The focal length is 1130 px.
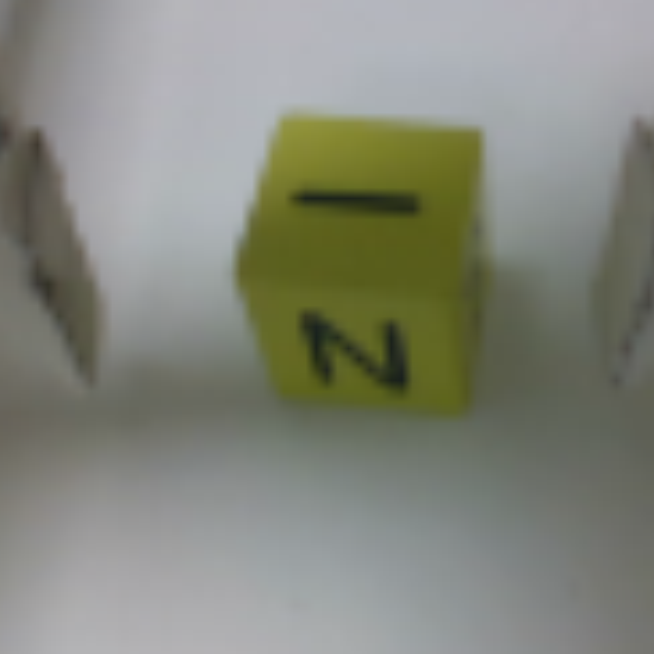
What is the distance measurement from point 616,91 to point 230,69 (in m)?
0.079

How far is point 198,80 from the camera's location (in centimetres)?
23.5

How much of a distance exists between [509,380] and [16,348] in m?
0.088

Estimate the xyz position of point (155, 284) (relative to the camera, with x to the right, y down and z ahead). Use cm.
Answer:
(-3.2, -0.8, 21.0)

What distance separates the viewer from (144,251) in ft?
0.704

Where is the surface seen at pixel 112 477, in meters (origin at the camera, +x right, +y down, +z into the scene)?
(-0.036, 0.025, 0.190)

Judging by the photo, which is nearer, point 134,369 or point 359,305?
point 359,305

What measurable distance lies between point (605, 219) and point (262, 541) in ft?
0.276

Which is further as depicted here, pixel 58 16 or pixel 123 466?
pixel 58 16

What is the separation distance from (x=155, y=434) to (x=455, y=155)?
0.237ft

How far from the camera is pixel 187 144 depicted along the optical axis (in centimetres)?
22.6

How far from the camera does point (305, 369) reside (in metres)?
0.178

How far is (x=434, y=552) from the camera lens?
17.6 cm

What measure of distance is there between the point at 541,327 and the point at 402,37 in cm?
7.5

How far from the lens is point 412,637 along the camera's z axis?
16.9 cm

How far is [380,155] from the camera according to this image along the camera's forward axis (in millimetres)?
161

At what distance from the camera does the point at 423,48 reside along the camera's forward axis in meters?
0.230

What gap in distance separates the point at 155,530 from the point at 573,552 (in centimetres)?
6.7

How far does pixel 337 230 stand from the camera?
0.156m

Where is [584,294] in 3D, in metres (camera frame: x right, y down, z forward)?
(0.045, -0.006, 0.195)
